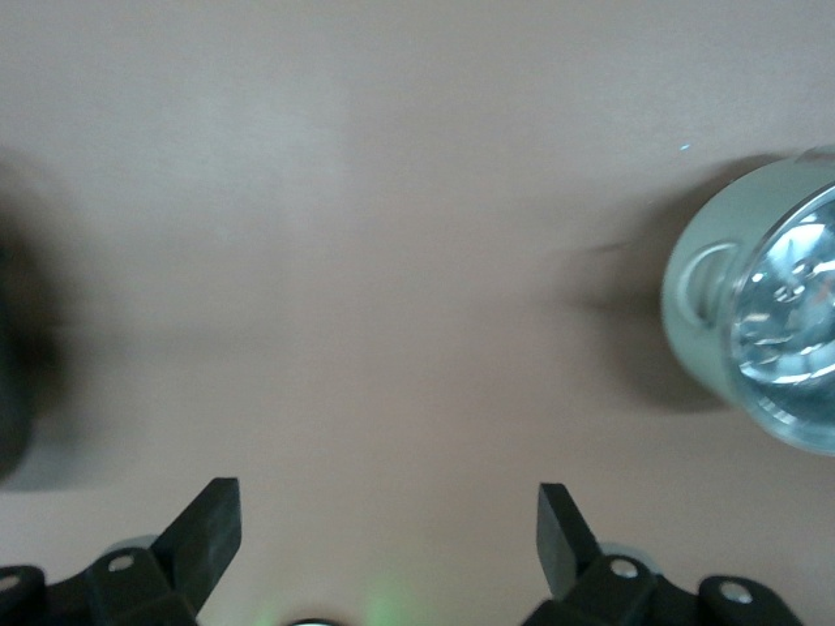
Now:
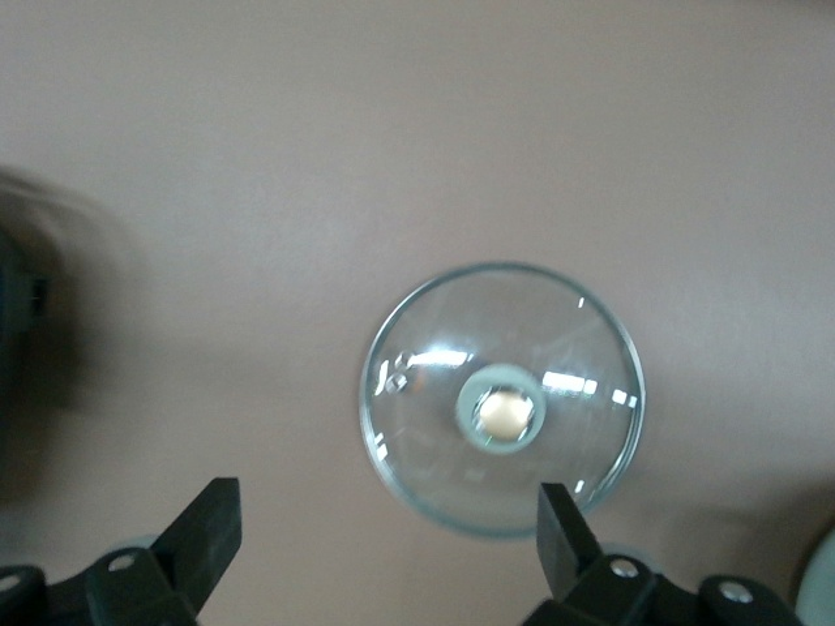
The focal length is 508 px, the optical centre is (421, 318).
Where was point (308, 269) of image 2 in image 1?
[199, 146]
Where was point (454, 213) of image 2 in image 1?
[302, 54]
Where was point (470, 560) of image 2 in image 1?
[410, 343]
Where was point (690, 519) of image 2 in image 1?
[573, 260]
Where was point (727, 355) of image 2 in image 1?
[570, 111]
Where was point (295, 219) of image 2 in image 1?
[170, 105]
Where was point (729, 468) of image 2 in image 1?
[594, 209]
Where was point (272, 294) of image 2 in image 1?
[177, 178]
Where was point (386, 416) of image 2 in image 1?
[307, 251]
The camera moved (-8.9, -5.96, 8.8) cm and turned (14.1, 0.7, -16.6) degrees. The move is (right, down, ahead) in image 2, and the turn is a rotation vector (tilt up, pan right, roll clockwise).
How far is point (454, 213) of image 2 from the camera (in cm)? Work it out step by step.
Match in image 1: (302, 54)
Lens distortion: small
With the camera's turn undone = (302, 54) rotated by (-14.1, -0.7, 16.6) degrees = (363, 175)
Parallax in x = 363 - 454 = -91 px
Pixels from centre = 363 - 421 = -58 px
Depth = (focal length * move right - pixels from centre * move ahead) / parallax = (508 * (-8.9) - (-58) * 8.8) / (-91) = (-4521.2 - (-510.4)) / (-91) = -4010.8 / (-91) = 44.1 cm
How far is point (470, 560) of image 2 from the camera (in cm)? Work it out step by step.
Match in image 1: (410, 343)
Lens distortion: small
With the camera's turn undone = (410, 343) rotated by (-14.1, -0.7, 16.6) degrees = (378, 465)
Parallax in y = 465 - 560 = -95 px
Pixels from centre = 465 - 318 = 147 px
Depth = (focal length * move down - pixels from centre * move ahead) / parallax = (508 * (-5.96) - 147 * 8.8) / (-95) = (-3027.68 - 1293.6) / (-95) = -4321.28 / (-95) = 45.5 cm
